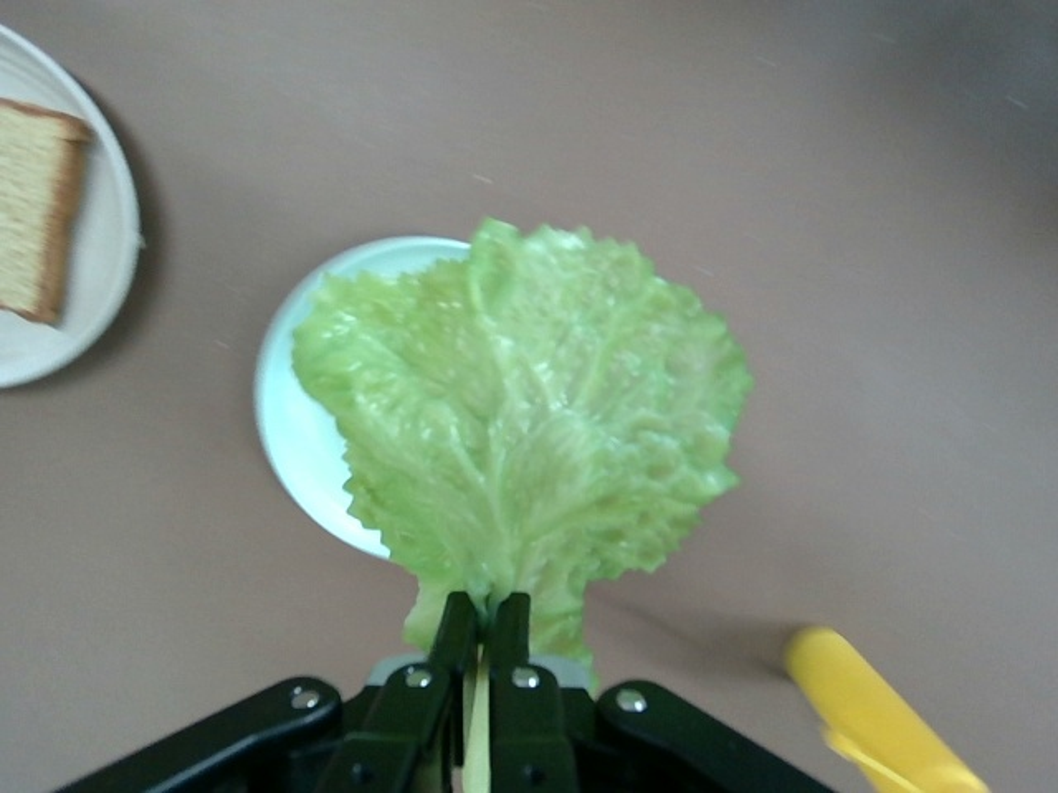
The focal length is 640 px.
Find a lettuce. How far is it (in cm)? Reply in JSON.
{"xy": [534, 397], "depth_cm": 14.9}
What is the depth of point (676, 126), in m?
0.385
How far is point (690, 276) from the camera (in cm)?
40.5
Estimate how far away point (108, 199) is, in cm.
35.3
